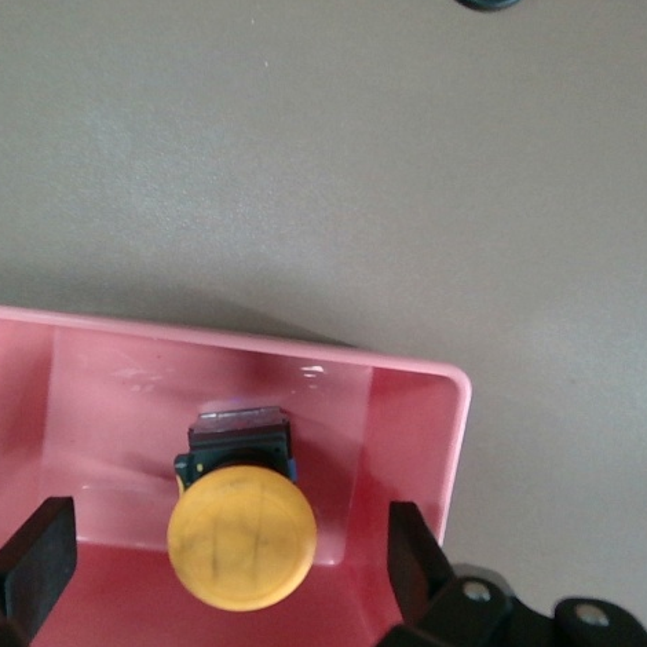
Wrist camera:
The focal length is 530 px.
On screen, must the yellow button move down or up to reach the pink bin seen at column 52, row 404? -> up
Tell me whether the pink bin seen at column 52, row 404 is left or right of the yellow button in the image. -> left
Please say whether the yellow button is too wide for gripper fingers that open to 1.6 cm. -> Yes.
